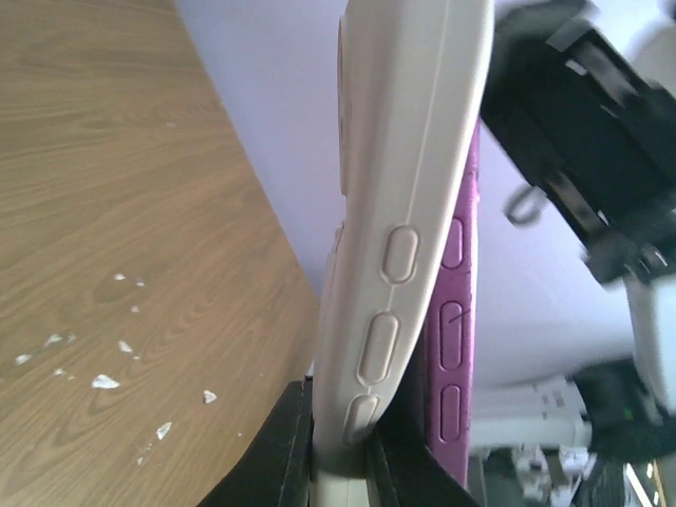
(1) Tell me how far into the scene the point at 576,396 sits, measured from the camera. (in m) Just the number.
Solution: 0.443
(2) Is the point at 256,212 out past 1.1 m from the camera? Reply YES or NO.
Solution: NO.
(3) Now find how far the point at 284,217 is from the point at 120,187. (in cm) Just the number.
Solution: 37.2
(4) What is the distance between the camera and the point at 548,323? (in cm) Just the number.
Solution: 74.9
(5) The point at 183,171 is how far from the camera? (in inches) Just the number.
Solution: 19.4
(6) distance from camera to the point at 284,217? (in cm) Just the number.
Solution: 74.7
